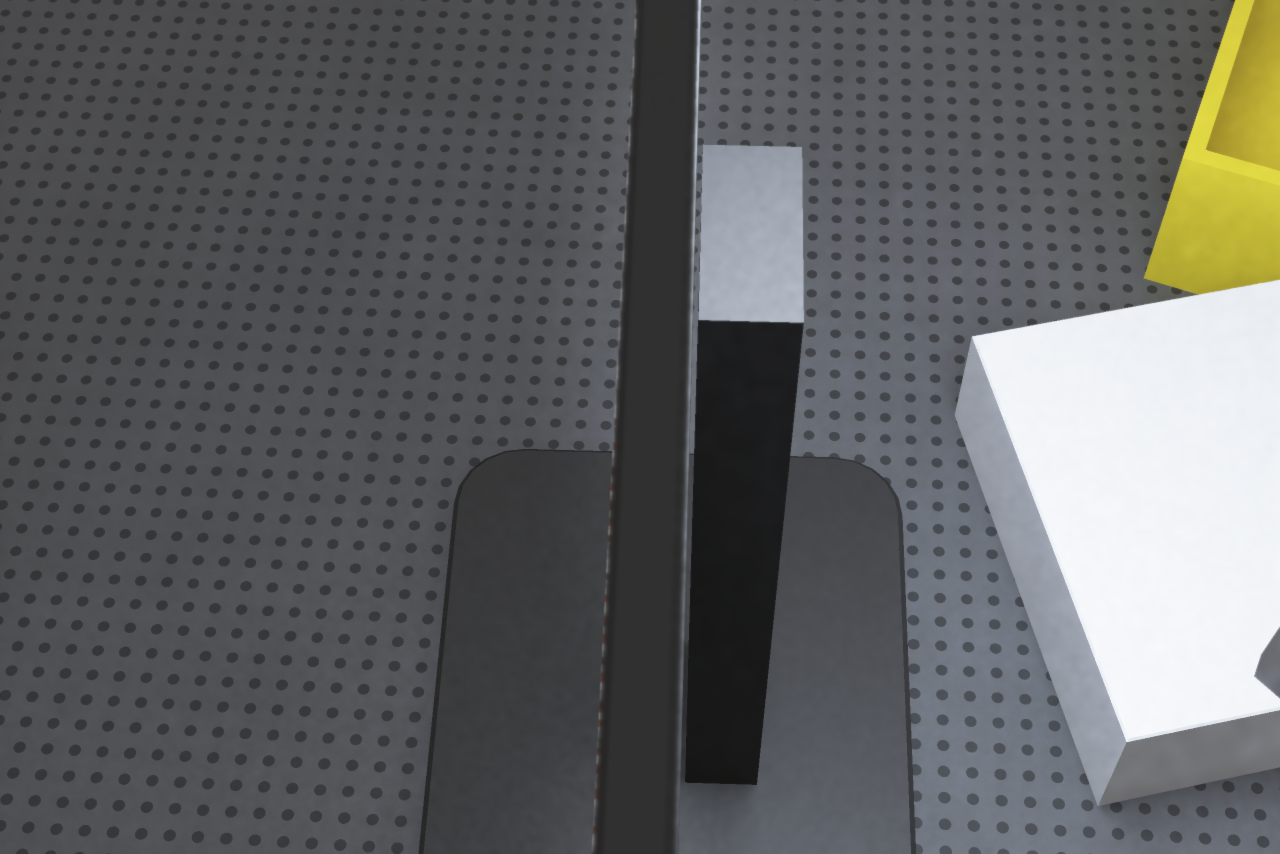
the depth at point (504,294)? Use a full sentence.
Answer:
In camera coordinates, point (504,294) has a depth of 84.2 centimetres.
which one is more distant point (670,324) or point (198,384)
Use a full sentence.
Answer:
Between point (198,384) and point (670,324), the one that lies farther from the camera is point (198,384).
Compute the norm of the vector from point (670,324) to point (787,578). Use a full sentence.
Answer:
The straight-line distance between point (670,324) and point (787,578) is 52.6 centimetres.
